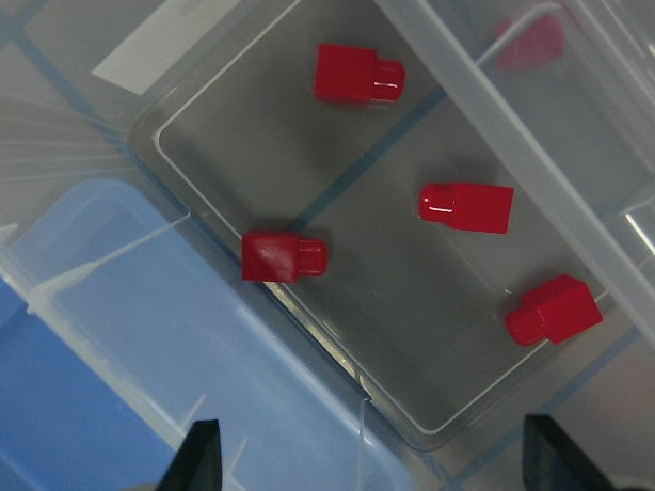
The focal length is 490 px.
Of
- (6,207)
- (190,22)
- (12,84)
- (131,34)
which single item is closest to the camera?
(6,207)

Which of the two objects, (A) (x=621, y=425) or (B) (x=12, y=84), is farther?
(A) (x=621, y=425)

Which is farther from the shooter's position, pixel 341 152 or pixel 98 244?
pixel 341 152

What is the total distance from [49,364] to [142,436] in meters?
0.090

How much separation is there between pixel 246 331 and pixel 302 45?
0.650 ft

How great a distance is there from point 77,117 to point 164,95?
7.1cm

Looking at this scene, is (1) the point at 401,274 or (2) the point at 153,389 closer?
(2) the point at 153,389

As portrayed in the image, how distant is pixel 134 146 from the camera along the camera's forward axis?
0.354 metres

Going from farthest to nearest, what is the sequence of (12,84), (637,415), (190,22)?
(637,415)
(190,22)
(12,84)

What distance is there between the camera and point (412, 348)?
0.373 meters

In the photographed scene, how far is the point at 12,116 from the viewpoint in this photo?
241 mm

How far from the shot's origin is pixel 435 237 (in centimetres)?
36.1

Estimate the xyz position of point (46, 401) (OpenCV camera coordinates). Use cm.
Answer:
(-22.0, 12.2, 38.6)

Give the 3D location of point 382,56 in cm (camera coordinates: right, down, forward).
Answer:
(3.8, -13.1, 34.2)

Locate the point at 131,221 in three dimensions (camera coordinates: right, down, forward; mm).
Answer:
(-114, -14, 290)

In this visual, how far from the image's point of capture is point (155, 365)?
21.5 cm

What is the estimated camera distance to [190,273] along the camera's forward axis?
1.005 ft

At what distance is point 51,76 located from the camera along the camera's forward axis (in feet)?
0.800

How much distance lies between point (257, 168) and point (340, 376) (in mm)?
167

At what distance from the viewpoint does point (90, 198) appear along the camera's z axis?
26.8 cm

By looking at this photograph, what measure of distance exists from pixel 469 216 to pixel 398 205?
0.181ft

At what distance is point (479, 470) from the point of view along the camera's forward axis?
15.26 inches

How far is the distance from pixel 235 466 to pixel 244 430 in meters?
0.024
